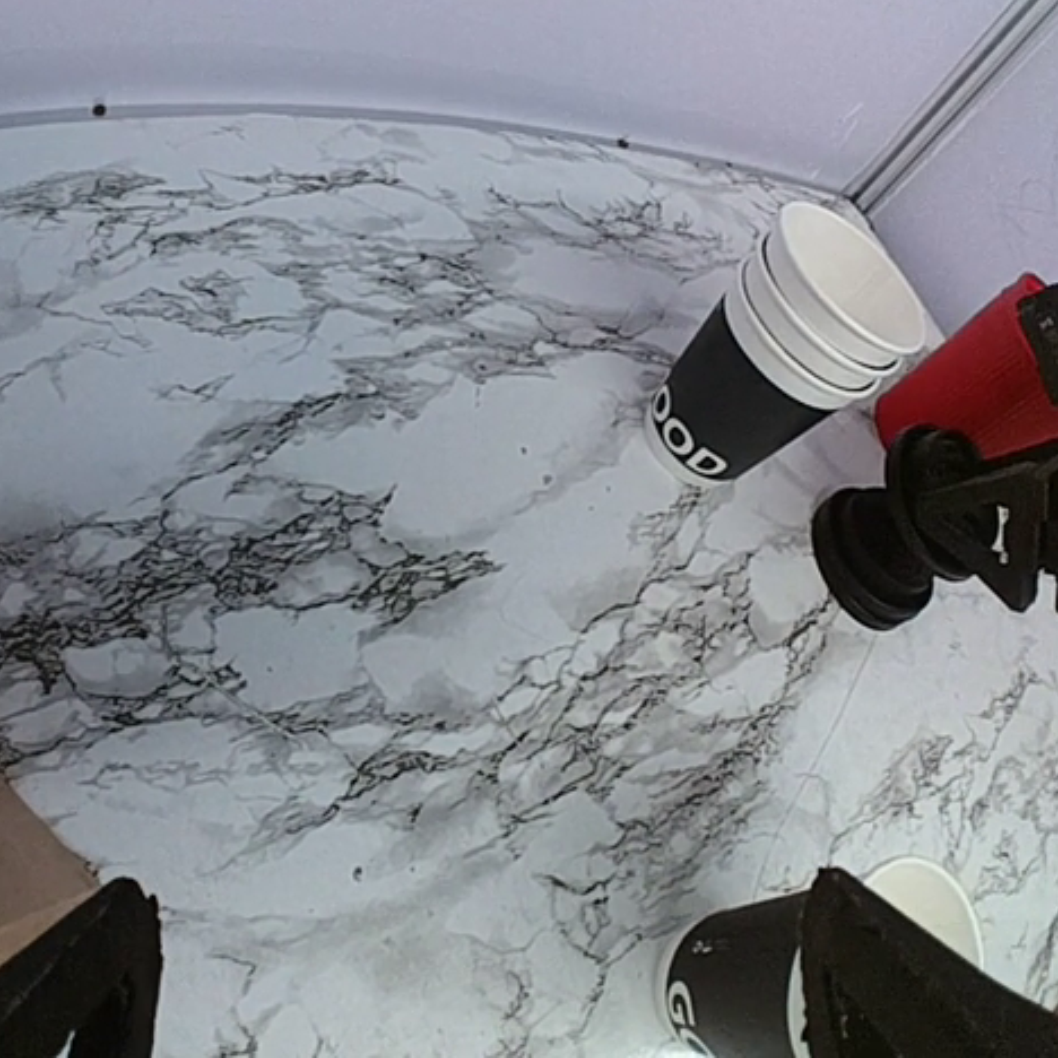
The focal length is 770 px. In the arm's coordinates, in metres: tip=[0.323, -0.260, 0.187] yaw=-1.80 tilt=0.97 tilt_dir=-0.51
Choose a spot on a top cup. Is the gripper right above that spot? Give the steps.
Top cup: at (880, 301)
Going straight down, the gripper lands at: (293, 910)
Offset right in the picture ≈ 0.222 m
Offset up in the picture ≈ 0.241 m
Picture right, in the arm's axes = (cos(yaw), sin(yaw)) = (cos(-1.80), sin(-1.80)) = (-0.227, -0.974)
Picture up, in the arm's axes = (-sin(yaw), cos(yaw)) = (0.974, -0.227)
Move = offset right × picture right + offset up × picture up = 0.222 × (-0.227, -0.974) + 0.241 × (0.974, -0.227) = (0.184, -0.271) m
New position = tip + move = (0.323, -0.260) + (0.184, -0.271) = (0.507, -0.531) m
Length of the move = √(0.184² + (-0.271)²) = 0.328 m
Lined up (within 0.02 m)? 0.328 ≥ 0.02, so no
